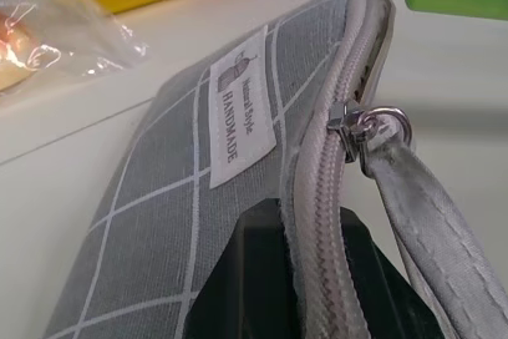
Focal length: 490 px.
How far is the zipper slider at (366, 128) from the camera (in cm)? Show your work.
Real size ≈ 1.2 cm
Endpoints: (344, 144), (397, 107)
Size in the image = √((397 - 344)² + (144 - 107)²) = 65 px
Depth = focal length · real size / size in the image = 490 · 1.2 / 65 = 9.0 cm
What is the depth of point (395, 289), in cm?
6.7
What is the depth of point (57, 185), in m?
0.216
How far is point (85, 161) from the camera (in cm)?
23.2
